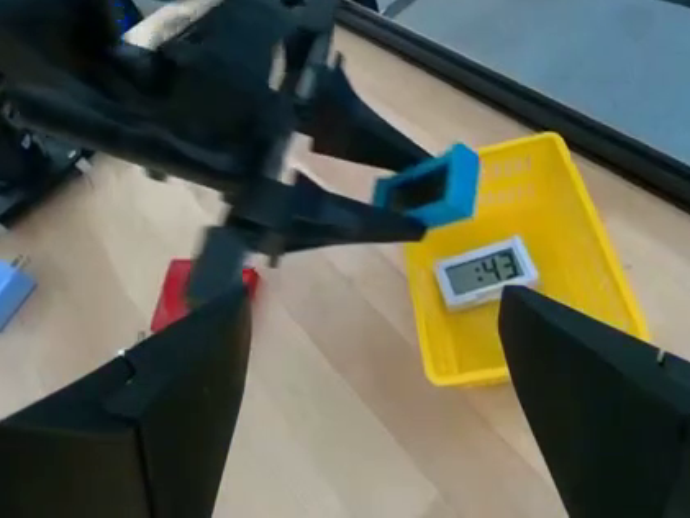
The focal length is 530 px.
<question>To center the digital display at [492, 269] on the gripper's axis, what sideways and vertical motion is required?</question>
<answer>right: 9.3 cm; down: 9.6 cm</answer>
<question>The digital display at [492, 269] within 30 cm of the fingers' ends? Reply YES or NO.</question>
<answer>YES</answer>
